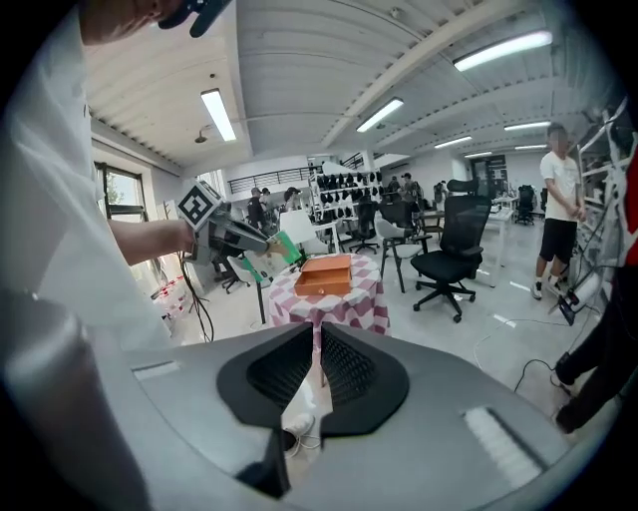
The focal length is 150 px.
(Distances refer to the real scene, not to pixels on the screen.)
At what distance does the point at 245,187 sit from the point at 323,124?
304.3cm

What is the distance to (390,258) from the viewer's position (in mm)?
2497

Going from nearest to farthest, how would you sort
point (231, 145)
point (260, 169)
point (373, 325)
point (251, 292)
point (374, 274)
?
point (373, 325) < point (374, 274) < point (251, 292) < point (231, 145) < point (260, 169)

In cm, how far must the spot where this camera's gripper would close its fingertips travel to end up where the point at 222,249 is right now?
27.3

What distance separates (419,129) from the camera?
9.283 ft

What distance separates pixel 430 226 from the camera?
2579 millimetres

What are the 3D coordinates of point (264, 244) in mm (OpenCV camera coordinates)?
(-114, -12, 299)

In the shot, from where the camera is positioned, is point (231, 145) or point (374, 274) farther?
point (231, 145)

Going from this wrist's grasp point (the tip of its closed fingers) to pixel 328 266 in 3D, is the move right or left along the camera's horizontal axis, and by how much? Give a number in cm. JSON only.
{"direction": "right", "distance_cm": 4.7}

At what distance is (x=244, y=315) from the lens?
169.5 centimetres

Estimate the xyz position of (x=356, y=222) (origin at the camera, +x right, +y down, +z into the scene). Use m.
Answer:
(0.740, -0.563, 2.999)

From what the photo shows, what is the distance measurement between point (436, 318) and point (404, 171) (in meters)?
6.05

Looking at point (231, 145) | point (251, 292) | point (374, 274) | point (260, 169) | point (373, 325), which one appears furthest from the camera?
point (260, 169)

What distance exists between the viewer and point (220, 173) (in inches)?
154.02

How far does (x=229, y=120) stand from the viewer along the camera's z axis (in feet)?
4.91

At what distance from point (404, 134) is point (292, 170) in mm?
3560

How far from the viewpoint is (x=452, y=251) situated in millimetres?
1207

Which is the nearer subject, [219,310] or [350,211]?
[219,310]

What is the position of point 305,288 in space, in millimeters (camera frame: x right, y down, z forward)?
(-62, 167, 627)

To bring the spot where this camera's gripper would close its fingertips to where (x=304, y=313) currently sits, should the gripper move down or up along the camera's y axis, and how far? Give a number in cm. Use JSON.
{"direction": "down", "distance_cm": 20.2}

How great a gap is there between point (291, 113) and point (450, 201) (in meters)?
2.77

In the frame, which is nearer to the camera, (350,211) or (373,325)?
(373,325)

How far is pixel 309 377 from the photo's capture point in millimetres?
869

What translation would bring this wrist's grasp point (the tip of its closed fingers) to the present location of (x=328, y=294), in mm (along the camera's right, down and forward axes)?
(42, 135, 503)

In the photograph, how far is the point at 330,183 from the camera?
3.50m

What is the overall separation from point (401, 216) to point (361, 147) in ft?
10.05

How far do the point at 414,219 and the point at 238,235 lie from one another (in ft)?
9.48
